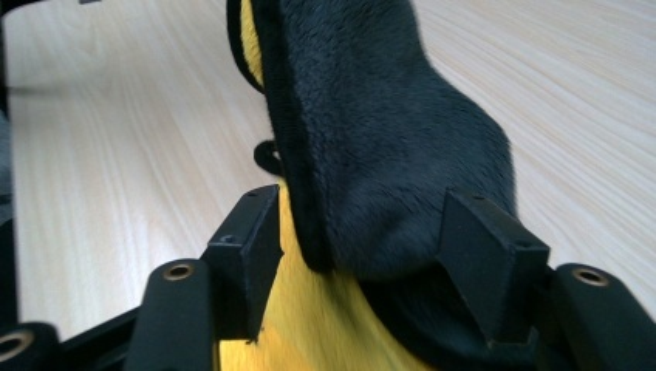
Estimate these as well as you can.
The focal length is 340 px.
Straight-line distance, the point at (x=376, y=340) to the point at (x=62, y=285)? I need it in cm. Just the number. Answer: 16.3
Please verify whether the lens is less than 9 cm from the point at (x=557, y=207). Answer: No.
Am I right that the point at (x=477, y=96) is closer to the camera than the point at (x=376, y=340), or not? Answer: No.
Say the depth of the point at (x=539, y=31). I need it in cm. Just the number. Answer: 30.3
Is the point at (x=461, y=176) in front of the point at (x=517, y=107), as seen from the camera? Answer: Yes.
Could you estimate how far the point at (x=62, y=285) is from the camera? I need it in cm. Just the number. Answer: 17.5
